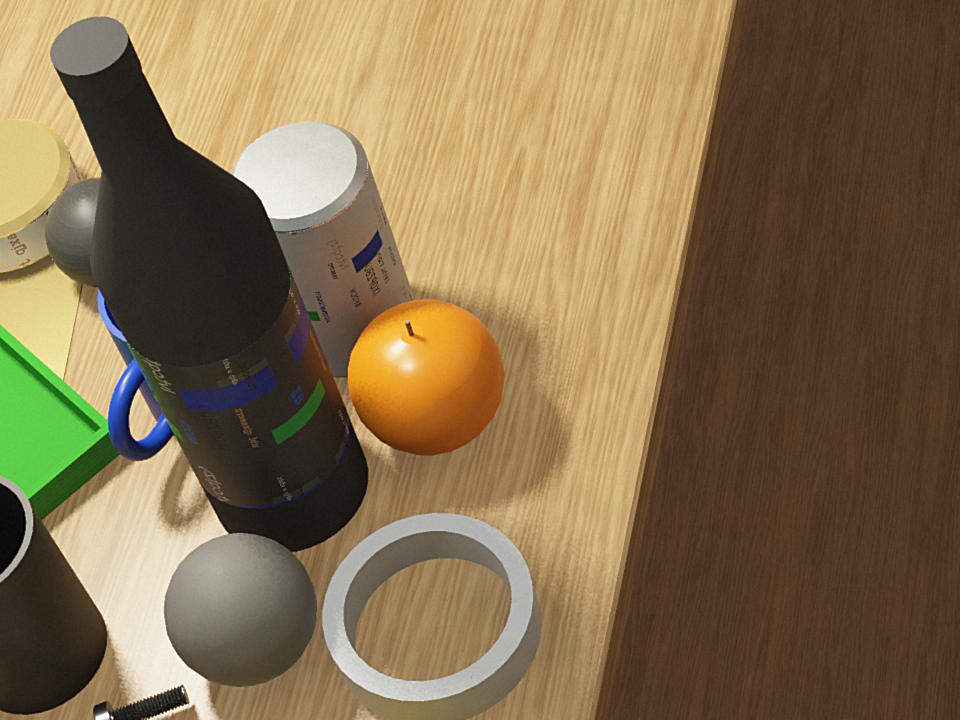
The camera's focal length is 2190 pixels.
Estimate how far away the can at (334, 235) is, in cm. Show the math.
Actual size: about 10.1 cm
Opposite edges: (280, 127), (375, 316)
Apparent size = sqrt((375 - 280)^2 + (316 - 127)^2) = 212 px
Distance from the camera = focal length * actual size / apparent size = 2190 * 10.1 / 212 = 104.3 cm
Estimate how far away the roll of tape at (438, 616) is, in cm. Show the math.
Actual size: about 9.7 cm
Opposite edges: (323, 616), (540, 616)
Apparent size = 540 - 323 = 217 px
Distance from the camera = focal length * actual size / apparent size = 2190 * 9.7 / 217 = 97.9 cm
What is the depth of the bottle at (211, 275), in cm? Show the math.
Actual size: about 7.4 cm
Opposite edges: (117, 323), (278, 242)
Apparent size = sqrt((278 - 117)^2 + (323 - 242)^2) = 180 px
Distance from the camera = focal length * actual size / apparent size = 2190 * 7.4 / 180 = 90.0 cm
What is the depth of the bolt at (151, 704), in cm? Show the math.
Actual size: about 4.2 cm
Opposite edges: (94, 717), (188, 696)
Apparent size = sqrt((188 - 94)^2 + (717 - 696)^2) = 96 px
Distance from the camera = focal length * actual size / apparent size = 2190 * 4.2 / 96 = 95.8 cm
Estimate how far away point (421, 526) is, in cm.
98.9
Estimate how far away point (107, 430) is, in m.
1.059
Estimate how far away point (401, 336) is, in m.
1.000
